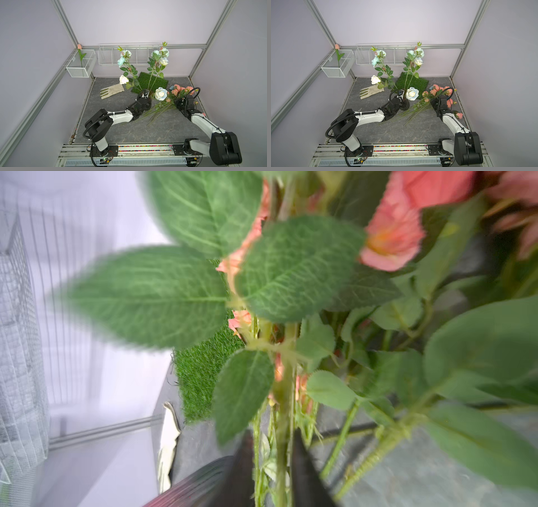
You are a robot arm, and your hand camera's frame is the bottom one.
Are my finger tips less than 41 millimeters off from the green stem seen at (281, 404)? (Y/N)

Y.

